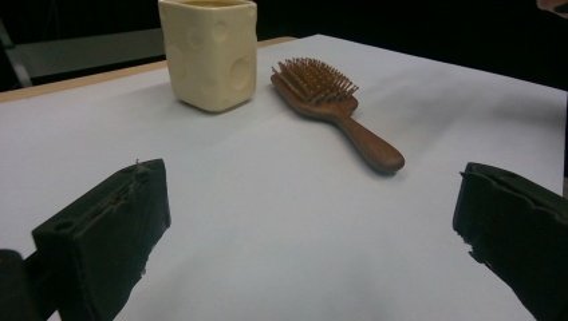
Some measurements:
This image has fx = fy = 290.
Tell me how far it is between the spot at pixel x=213, y=28 and the spot at pixel x=308, y=48. Report lengths in cm. Number only.
Answer: 36.2
Tell me how far it is between the spot at pixel x=201, y=23 and the spot at pixel x=131, y=256. Report lengths in cm. Number only.
Answer: 25.6
Tell me how far it is between the spot at pixel x=533, y=125 and the spot at pixel x=251, y=193. Report lengths in cm. Number only.
Answer: 37.1
Please tell me the depth of the spot at pixel x=251, y=193 as seen from the camera. Report lengths in cm. Number only.
Answer: 22.7
